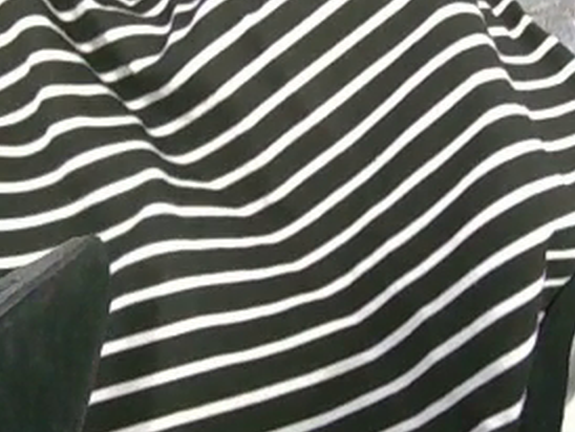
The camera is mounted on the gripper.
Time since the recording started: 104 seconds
From the camera, how far is the striped cloth near (200, 68)? [cm]
Answer: 19.8
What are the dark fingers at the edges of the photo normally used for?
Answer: Gripping and picking up objects
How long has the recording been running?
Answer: 104 seconds
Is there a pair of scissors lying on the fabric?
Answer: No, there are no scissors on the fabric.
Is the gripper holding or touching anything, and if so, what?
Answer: Possibly touching the fabric; it's unclear
Q: distance between the striped cloth near (200, 68) and point (414, 309)? [cm]
Answer: 7.7
Estimate how far from the lens point (64, 149) is. [cm]
Answer: 19.7
